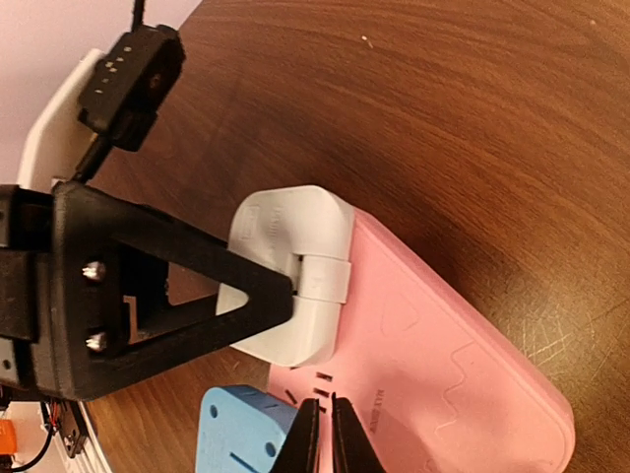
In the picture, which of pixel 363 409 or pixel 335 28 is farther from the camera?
pixel 335 28

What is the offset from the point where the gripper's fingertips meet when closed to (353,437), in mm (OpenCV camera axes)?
(6, -7, -23)

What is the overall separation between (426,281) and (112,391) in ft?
0.338

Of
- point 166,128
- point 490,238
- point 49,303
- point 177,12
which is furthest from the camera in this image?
point 177,12

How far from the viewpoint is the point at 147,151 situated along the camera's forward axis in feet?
0.917

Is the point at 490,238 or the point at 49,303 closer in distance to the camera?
the point at 49,303

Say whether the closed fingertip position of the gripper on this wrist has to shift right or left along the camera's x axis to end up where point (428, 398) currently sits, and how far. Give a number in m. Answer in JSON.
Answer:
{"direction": "right", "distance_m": 0.031}

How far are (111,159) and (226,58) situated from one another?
18.1 cm

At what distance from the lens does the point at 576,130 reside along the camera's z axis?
0.390ft

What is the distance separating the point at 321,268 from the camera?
0.361 ft

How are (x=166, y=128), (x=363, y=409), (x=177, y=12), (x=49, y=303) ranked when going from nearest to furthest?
(x=49, y=303) → (x=363, y=409) → (x=166, y=128) → (x=177, y=12)

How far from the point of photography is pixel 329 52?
200 mm

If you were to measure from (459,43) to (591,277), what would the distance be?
14.0 cm

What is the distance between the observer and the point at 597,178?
11.1 cm

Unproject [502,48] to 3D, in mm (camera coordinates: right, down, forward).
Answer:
(100, -101, 144)

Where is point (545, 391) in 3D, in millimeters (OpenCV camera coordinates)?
(62, 43, 70)

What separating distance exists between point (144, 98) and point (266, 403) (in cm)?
13.2

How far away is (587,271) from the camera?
10.7 cm

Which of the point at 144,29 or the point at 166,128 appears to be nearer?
the point at 144,29

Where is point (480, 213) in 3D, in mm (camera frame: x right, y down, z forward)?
(71, -9, 135)

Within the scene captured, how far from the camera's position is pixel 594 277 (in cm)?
10.5

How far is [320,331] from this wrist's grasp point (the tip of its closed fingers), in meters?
0.027

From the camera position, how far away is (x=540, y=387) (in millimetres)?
70

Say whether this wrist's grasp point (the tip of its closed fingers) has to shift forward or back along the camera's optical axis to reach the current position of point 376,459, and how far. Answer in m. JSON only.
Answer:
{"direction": "back", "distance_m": 0.032}

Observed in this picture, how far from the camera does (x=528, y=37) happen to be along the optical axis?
137mm

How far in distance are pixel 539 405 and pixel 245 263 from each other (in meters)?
0.096

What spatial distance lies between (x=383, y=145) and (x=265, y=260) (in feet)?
0.285
